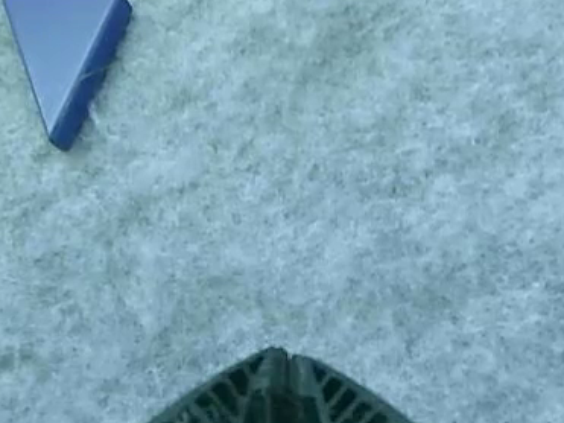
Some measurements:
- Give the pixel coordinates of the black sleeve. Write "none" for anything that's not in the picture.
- none
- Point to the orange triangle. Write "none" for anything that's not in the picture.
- none
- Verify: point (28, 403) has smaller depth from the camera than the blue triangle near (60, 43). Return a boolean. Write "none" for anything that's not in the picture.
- true
